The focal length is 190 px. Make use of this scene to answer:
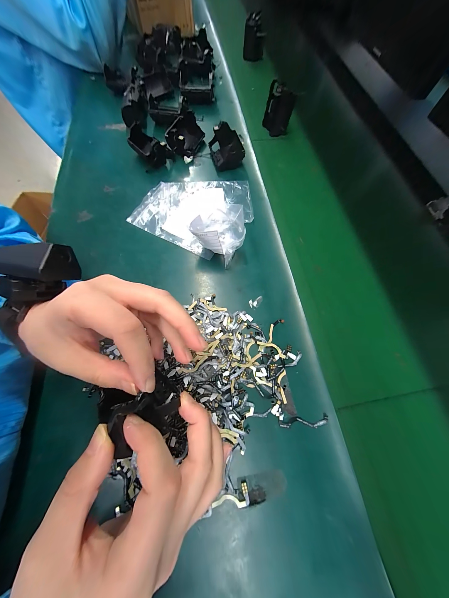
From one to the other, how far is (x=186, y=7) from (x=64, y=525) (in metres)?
1.017

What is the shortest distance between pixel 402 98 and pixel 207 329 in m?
1.005

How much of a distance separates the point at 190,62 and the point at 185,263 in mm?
538

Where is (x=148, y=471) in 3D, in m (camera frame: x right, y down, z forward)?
(-0.040, 0.091, 0.100)

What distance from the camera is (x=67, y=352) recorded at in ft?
0.417

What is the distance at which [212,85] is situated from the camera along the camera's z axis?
397 millimetres

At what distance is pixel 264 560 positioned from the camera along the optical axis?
0.170m

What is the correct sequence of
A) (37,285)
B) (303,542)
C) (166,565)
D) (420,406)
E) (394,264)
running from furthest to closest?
1. (394,264)
2. (420,406)
3. (303,542)
4. (37,285)
5. (166,565)

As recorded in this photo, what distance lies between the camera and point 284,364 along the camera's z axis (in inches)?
8.89

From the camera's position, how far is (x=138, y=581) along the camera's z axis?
0.085m

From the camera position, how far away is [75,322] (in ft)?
0.392

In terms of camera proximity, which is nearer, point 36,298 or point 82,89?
point 36,298

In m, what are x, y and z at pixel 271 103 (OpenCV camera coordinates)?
(0.096, -0.399, 0.386)

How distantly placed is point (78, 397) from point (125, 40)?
86.1 cm

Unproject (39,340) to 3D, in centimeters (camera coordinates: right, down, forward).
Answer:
(-12.9, 2.9, 13.2)

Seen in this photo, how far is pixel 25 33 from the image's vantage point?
446 mm

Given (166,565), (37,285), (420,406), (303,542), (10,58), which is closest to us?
(166,565)

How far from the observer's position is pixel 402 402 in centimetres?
22.8

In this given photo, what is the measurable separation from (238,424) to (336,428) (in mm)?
106

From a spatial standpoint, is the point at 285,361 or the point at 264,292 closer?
the point at 285,361

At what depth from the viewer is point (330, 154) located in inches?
20.00

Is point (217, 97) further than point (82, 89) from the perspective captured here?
No

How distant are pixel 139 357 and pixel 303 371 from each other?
0.189 metres
